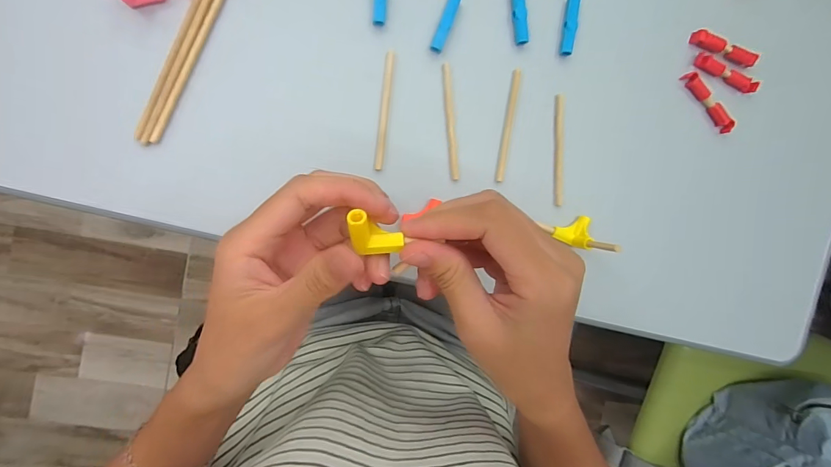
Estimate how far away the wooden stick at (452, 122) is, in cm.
31.1
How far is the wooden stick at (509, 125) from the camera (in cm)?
31.8
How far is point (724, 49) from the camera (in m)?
0.33
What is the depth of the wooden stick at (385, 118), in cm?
30.4
